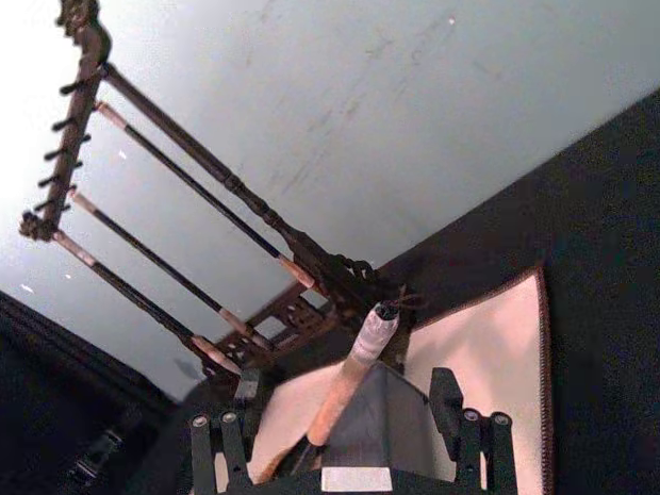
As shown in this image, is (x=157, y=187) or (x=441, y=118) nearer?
(x=441, y=118)

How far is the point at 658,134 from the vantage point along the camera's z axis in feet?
0.951

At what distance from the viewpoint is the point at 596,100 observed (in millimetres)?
353

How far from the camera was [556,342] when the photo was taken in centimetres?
24.2

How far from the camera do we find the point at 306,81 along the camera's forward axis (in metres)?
0.428

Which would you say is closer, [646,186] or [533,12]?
[646,186]

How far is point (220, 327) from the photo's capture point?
796 millimetres

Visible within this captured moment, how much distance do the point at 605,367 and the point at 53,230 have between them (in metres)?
0.521

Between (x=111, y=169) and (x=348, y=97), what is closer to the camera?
(x=348, y=97)

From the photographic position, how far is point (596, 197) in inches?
11.74

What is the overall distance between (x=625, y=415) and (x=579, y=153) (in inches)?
9.50

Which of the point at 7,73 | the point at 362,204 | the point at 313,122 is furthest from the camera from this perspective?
the point at 7,73

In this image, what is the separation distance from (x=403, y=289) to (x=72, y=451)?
95.9 centimetres

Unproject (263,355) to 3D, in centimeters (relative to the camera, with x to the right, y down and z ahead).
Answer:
(-7.6, 12.2, 47.6)

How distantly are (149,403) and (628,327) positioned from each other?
44.19 inches

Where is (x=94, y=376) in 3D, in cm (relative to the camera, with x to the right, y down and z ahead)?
(-59.2, 32.4, 103.8)

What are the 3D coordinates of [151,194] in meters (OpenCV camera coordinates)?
(-0.263, -0.079, 0.616)

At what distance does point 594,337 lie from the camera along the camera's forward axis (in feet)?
0.732

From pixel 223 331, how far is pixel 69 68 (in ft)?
1.612

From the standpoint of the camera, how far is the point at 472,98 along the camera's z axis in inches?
15.18

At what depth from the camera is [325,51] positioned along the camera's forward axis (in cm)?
40.2

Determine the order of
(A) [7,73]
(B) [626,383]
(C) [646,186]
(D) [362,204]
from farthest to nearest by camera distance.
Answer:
(A) [7,73], (D) [362,204], (C) [646,186], (B) [626,383]

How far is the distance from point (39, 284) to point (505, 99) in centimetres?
101.4
